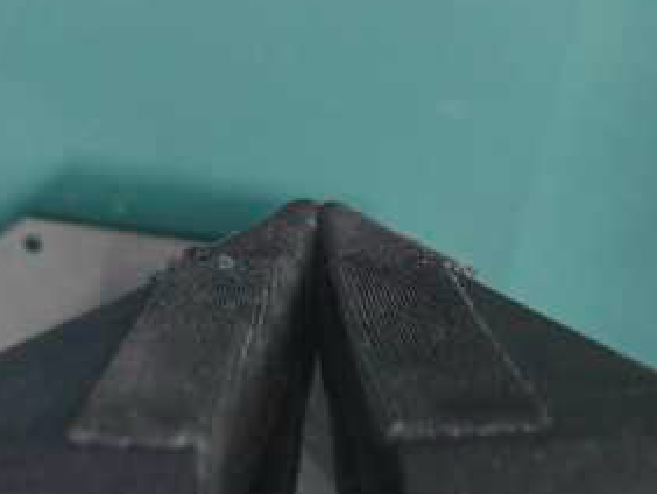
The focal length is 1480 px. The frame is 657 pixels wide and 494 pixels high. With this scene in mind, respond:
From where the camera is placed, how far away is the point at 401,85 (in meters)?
0.409

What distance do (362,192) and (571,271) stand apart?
0.216 ft

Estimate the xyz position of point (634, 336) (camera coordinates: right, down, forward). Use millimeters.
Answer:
(90, 26, 437)

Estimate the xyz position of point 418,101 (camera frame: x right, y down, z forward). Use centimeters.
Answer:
(2.5, -4.0, 41.0)

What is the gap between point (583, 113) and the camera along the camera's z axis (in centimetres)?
41.5

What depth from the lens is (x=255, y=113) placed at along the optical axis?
1.339ft

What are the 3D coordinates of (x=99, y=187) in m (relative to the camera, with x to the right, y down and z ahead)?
(-0.064, -0.017, 0.412)

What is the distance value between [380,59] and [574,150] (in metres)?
0.061

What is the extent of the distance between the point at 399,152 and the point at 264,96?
41 millimetres

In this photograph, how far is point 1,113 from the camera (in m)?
0.403

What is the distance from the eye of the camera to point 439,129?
413 mm

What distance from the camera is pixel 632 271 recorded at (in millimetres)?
431

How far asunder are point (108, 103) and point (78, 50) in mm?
17

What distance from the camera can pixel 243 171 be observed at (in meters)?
0.413

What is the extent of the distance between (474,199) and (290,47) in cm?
6.8

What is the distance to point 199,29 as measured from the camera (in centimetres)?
40.0

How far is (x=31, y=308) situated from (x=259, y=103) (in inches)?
3.31

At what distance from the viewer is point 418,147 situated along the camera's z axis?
41.5 cm
